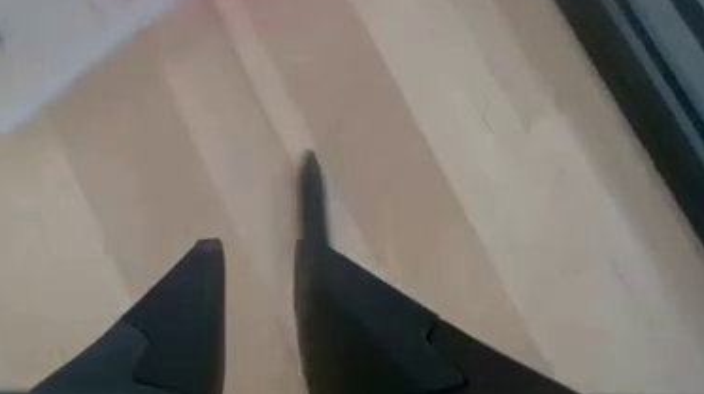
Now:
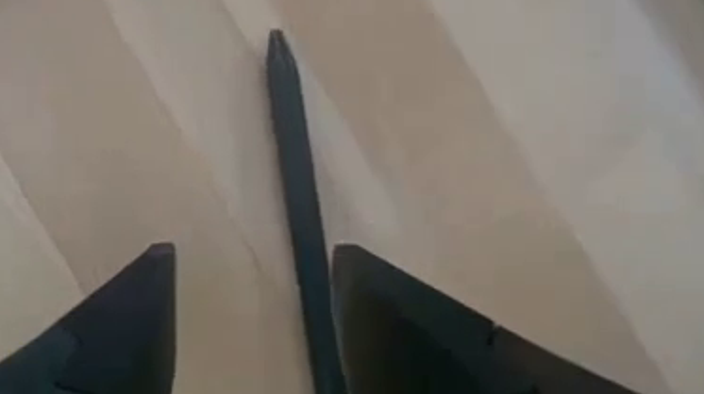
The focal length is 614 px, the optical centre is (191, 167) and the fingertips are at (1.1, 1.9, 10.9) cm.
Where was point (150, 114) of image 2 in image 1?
[209, 201]
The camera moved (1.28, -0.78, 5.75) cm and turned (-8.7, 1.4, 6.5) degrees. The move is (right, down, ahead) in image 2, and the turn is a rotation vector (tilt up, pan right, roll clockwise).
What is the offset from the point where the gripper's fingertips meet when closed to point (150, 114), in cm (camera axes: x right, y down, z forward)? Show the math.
Match in image 1: (209, 201)
Lens distortion: small
Corrected for the turn = (209, 201) rotated by (8.7, -1.4, -6.5) degrees = (192, 106)
Disparity in x = 192 - 150 = 42 px
Pixels from centre = 192 - 191 = 1 px
Depth = (focal length * move right - pixels from centre * move ahead) / disparity = (614 * 1.28 - 1 * 5.75) / 42 = (785.92 - 5.75) / 42 = 780.17 / 42 = 18.6 cm
Right of the camera = (x - centre x) * depth / focal length = (150 - 191) * 18.6 / 614 = -1.2 cm
Down from the camera = (y - centre y) * depth / focal length = (114 - 167) * 18.6 / 614 = -1.6 cm
Offset = (right, down, depth) - fingertips = (-1.2, -1.6, 18.6) - (1.1, 1.9, 10.9) = (-2.3, -3.5, 7.7) cm
Is that point where the fingertips would close? no
